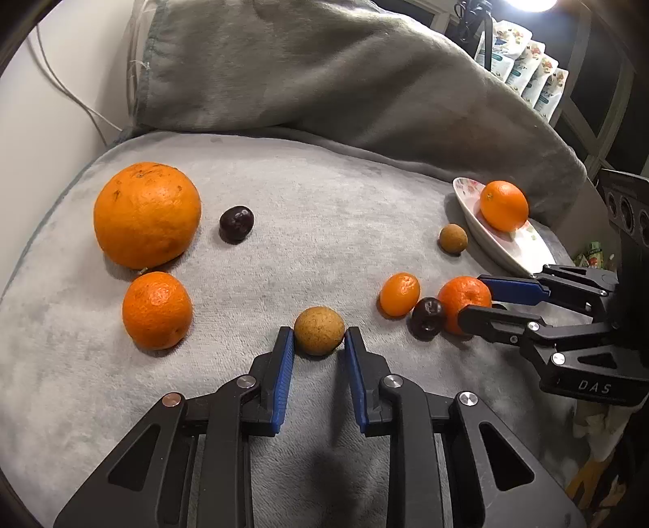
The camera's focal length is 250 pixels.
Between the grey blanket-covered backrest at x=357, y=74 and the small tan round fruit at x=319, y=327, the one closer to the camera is the small tan round fruit.
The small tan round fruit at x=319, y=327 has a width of 24 millimetres.
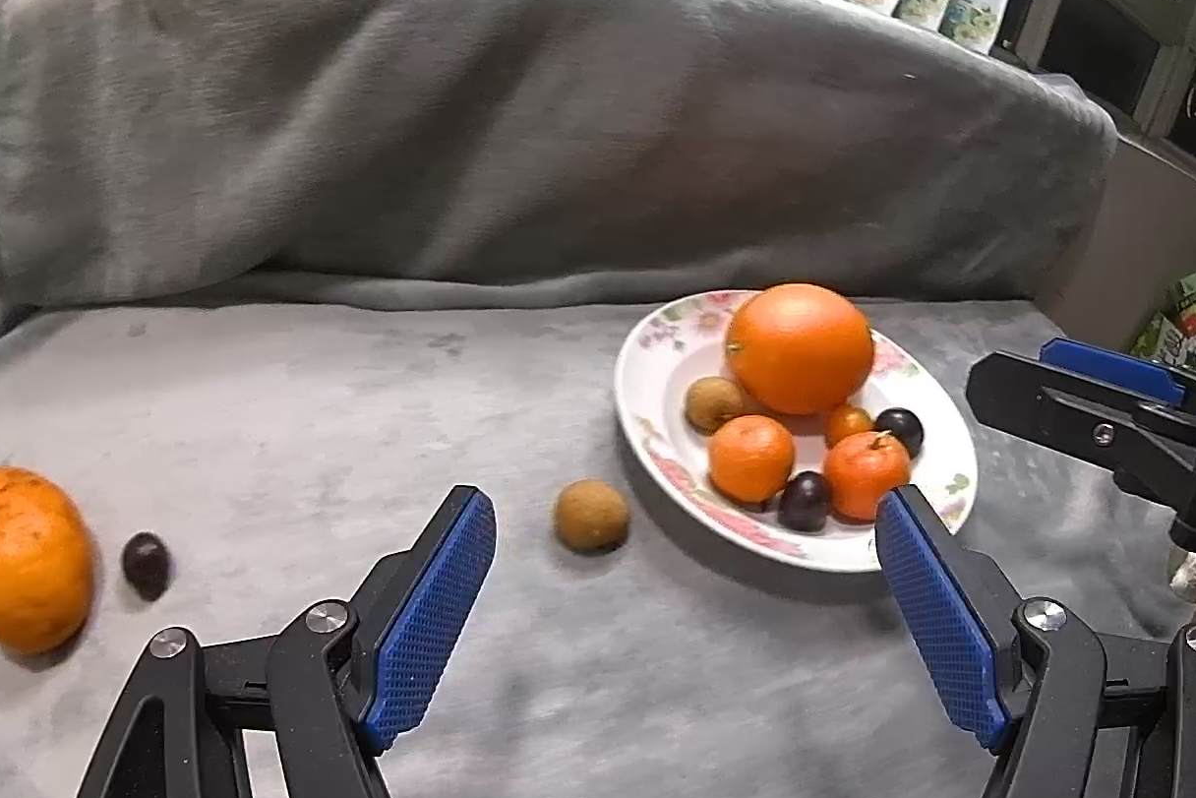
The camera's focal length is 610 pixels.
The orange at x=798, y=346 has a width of 72 millimetres.
